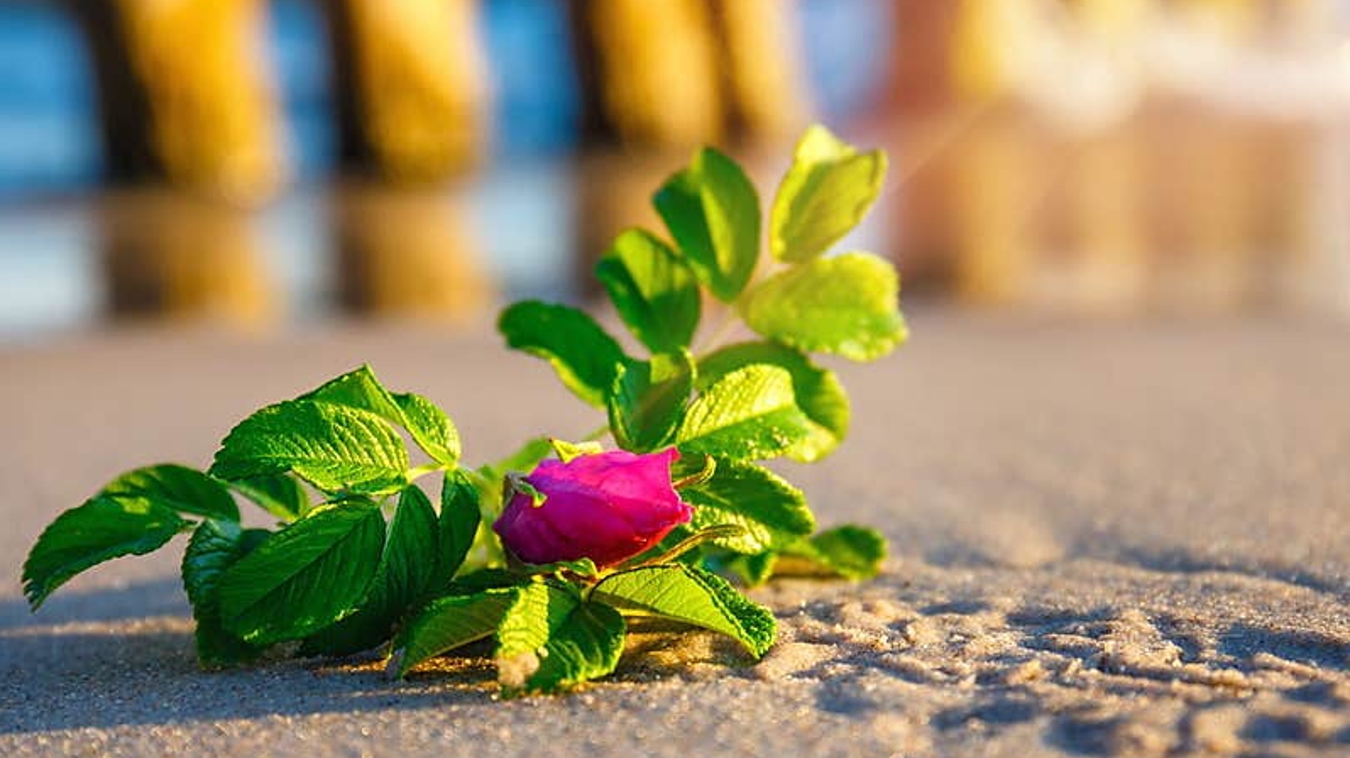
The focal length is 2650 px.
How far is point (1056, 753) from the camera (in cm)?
49.0
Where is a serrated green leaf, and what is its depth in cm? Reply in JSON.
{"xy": [315, 447], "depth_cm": 51.8}
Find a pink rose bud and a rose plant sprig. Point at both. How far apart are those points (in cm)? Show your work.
Pink rose bud: pixel (594, 508), depth ≈ 51.1 cm
Rose plant sprig: pixel (550, 499), depth ≈ 51.3 cm
Difference across the image ≈ 0.9 cm
Depth difference = 51.3 − 51.1 = 0.2 cm
Total distance = √(difference across the image² + depth difference²) = √(0.9² + 0.2²) = 0.9 cm
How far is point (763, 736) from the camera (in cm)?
49.8
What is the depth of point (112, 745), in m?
0.509
